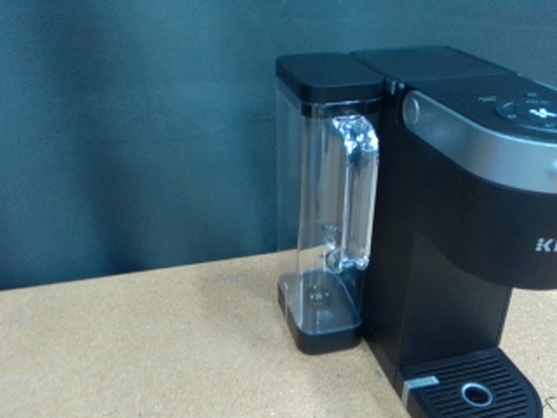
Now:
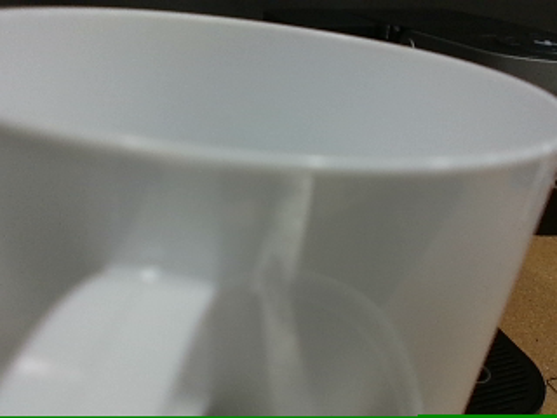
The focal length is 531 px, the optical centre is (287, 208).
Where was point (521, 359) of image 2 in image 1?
[520, 383]
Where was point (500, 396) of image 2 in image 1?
out of view
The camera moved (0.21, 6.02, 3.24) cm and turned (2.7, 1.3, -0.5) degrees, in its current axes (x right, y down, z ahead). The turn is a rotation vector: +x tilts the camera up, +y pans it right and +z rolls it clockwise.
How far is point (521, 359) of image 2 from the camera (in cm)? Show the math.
In image 1: (520, 383)
Lens distortion: small
Corrected for the turn = (520, 383) rotated by (-2.7, -1.3, 0.5) degrees = (508, 411)
Parallax in y = 411 − 359 = 52 px
Pixels from centre = 411 − 208 = 203 px
Depth = (focal length × move down − pixels from centre × move ahead) / parallax = (531 × 6.02 − 203 × 3.24) / 52 = (3196.62 − 657.72) / 52 = 2538.9 / 52 = 48.8 cm
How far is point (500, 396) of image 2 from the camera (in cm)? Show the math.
In image 1: out of view, so can't triangulate
Depth by eye ≈ 44.8 cm
